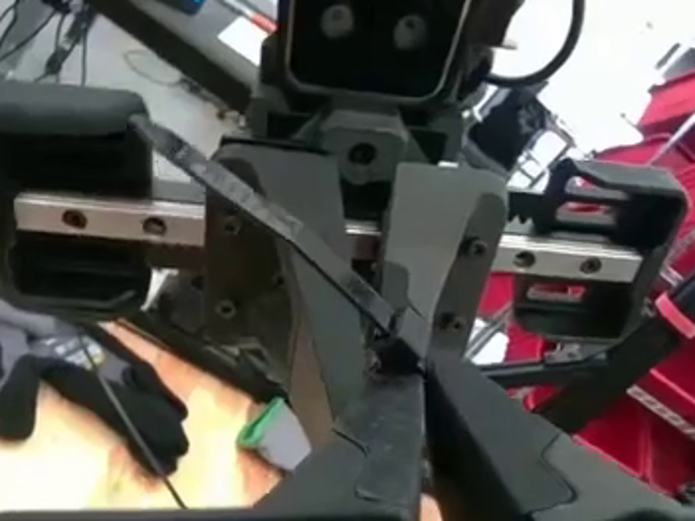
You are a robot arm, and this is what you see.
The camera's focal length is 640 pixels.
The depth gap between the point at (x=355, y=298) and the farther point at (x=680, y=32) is 136.2in.
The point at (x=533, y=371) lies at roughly 25.1in from the camera.
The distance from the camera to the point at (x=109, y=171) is 6.5in.
